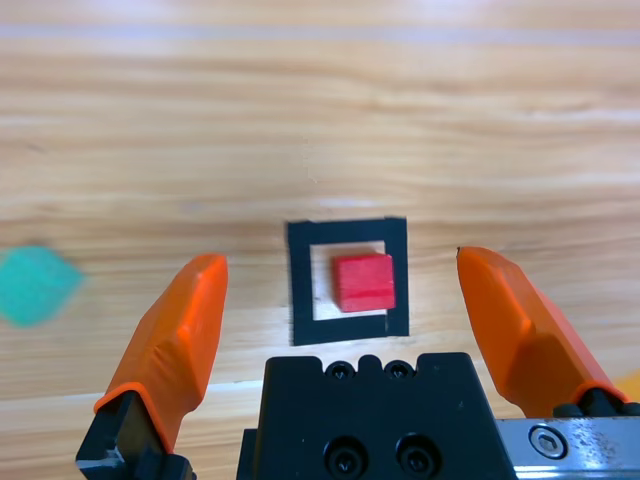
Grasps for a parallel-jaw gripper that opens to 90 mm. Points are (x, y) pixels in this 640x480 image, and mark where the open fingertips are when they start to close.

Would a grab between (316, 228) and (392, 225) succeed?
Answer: No

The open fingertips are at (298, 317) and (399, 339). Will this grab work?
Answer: No

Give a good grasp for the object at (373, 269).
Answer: [[320, 283], [396, 275]]

